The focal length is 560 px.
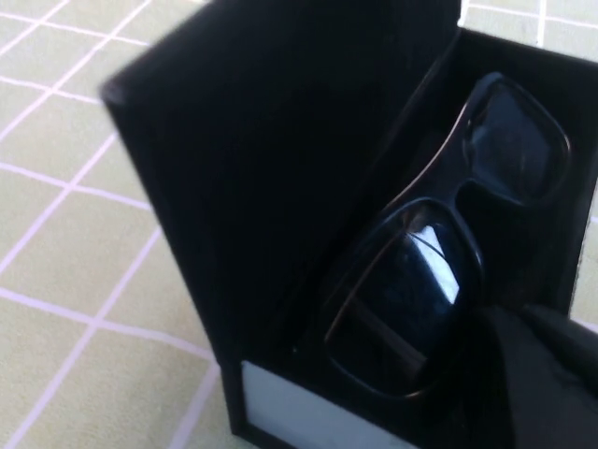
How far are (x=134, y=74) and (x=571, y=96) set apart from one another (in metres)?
0.176

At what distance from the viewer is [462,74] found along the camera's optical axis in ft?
0.725

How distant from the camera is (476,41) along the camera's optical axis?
0.687 feet

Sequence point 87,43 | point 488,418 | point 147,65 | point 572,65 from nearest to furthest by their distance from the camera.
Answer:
point 147,65
point 488,418
point 572,65
point 87,43

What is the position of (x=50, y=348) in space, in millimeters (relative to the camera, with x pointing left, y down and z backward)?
(70, 33, -163)

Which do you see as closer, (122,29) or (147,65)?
(147,65)

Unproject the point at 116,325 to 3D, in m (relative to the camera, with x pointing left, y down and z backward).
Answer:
(0.053, 0.028, -0.169)

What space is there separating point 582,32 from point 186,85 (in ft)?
0.888

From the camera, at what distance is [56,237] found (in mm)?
190

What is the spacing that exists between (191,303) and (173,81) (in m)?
0.108

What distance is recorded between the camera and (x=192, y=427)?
0.148 meters

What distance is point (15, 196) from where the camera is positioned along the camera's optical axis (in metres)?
0.202

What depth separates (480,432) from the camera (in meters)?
0.102

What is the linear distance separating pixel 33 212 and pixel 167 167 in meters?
0.140

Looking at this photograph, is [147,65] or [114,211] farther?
[114,211]

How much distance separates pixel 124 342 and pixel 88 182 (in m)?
0.071

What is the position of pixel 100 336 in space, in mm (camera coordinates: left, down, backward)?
(57, 30, -166)

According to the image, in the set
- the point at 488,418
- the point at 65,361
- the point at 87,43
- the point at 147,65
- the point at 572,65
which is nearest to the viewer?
the point at 147,65

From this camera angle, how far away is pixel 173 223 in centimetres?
8.5

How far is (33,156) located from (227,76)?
15.9 centimetres

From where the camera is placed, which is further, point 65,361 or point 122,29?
point 122,29

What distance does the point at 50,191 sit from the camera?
20.4 centimetres

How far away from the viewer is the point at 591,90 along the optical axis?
0.636 feet
